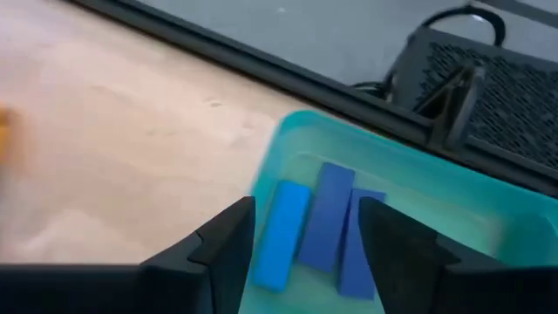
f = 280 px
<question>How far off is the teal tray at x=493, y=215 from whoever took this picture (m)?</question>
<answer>0.213</answer>
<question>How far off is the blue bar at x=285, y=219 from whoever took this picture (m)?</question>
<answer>0.203</answer>
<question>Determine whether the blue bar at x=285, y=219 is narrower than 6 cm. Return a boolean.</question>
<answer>True</answer>
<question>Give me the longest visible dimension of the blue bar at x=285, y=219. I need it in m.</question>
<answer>0.075</answer>
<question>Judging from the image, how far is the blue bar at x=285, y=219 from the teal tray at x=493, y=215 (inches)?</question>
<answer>6.2</answer>
